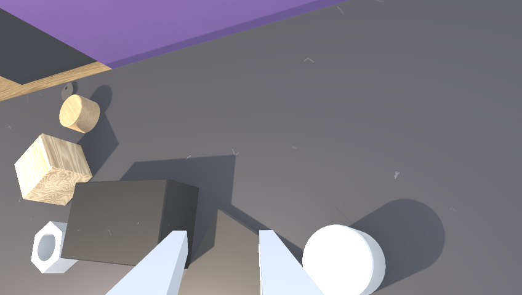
### Where along the depth axis is the block at (52,170), counting from the camera?
33.3 cm

### Say whether the arm needs to shift left or right to align with the cylinder at (344,261).
Right

### Left or right: which way must the jaws travel to line up with the box at (127,219)?
Left

